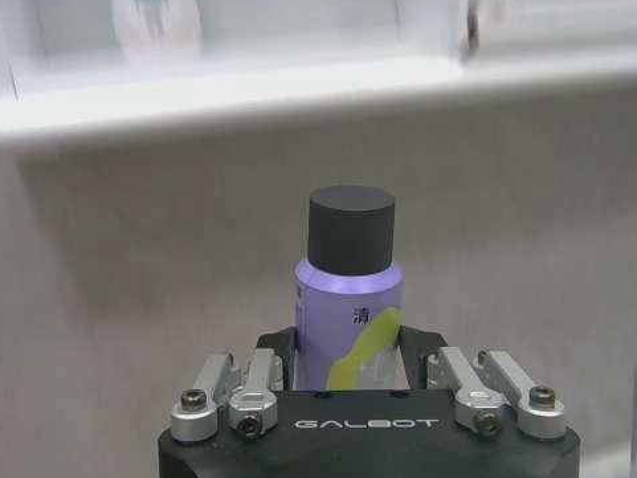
1. hey which is further back, the spot at pixel (511, 56) or the lilac plastic bottle
Reply in plain English.
Looks like the spot at pixel (511, 56).
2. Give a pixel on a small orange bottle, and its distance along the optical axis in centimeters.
I'd need a view that shows the small orange bottle, and this one doesn't.
